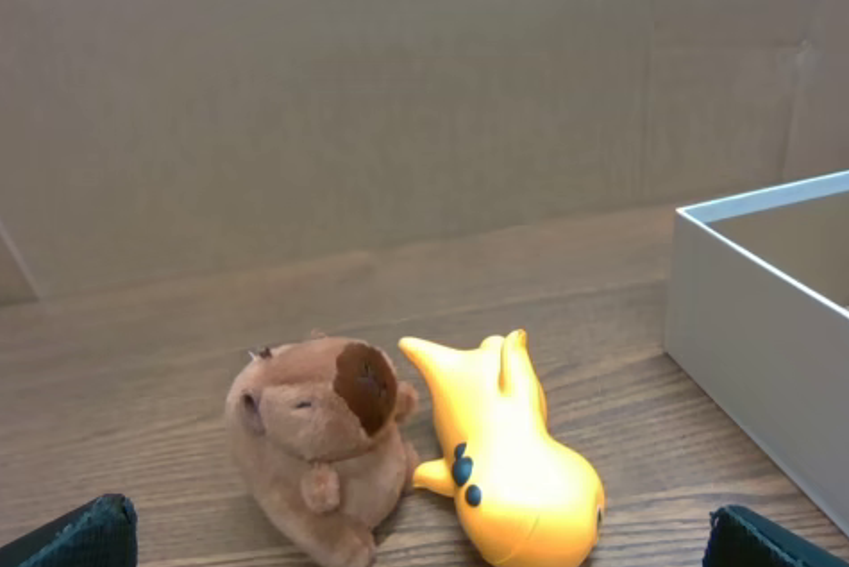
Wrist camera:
Query: In the camera image, which way does the gripper travel when it goes straight from the yellow toy over to the brown plush animal: left or right?
A: left
B: right
Result: A
Query: If a box is put right beside the yellow toy on its right-hand side in the picture, is it horizontally closer to the brown plush animal than the yellow toy is?
A: no
B: yes
Result: A
